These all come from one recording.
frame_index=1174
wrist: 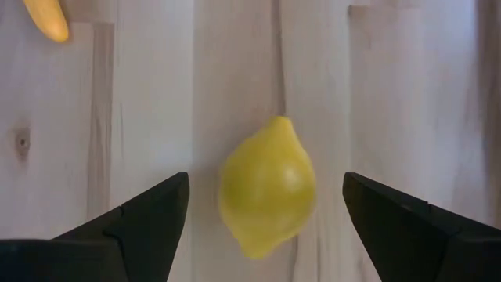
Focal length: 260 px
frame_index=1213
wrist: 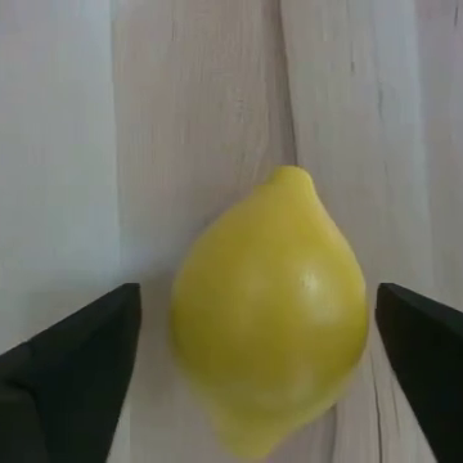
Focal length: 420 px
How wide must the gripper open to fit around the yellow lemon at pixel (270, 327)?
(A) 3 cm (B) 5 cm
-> (B)
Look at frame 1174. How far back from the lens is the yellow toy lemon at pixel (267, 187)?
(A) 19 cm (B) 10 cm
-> (B)
